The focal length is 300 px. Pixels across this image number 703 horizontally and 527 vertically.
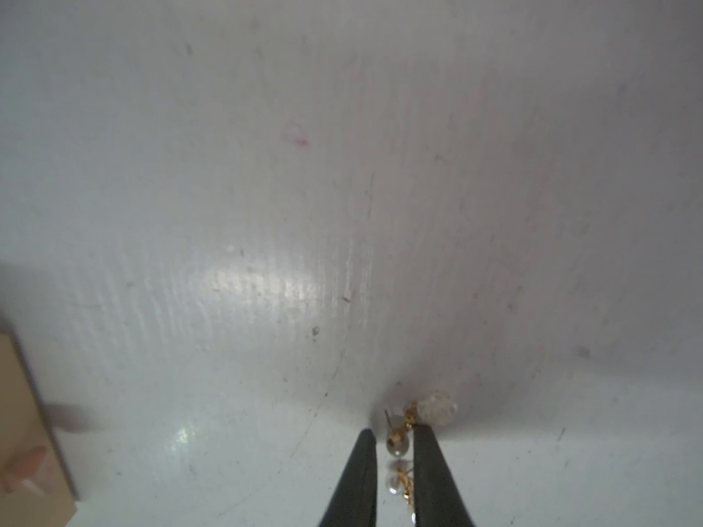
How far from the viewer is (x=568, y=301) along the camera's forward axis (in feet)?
0.24

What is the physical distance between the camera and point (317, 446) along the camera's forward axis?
0.325 ft

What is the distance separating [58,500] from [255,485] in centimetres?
6.8

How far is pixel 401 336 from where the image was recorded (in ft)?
0.26

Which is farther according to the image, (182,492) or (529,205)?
(182,492)

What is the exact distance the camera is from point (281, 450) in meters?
0.10

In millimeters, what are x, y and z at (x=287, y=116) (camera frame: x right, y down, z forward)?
(-13, -28, 62)

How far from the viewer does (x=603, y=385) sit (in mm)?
82

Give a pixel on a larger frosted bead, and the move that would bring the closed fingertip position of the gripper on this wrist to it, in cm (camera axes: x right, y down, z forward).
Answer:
(437, 408), offset (1.7, -1.1, -0.4)

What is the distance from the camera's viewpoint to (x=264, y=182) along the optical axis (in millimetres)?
67

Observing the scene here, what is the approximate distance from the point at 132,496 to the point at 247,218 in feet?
0.40

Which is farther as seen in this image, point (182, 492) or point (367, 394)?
point (182, 492)

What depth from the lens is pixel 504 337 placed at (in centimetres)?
7.8

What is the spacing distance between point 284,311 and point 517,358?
0.215 ft

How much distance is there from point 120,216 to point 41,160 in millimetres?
18

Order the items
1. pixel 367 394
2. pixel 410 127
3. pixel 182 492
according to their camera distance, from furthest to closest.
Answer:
1. pixel 182 492
2. pixel 367 394
3. pixel 410 127

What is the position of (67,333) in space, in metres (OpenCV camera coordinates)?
(-0.080, 0.019, 0.086)

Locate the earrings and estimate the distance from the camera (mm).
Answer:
[398, 445], 92 mm

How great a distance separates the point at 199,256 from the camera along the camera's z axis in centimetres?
7.5
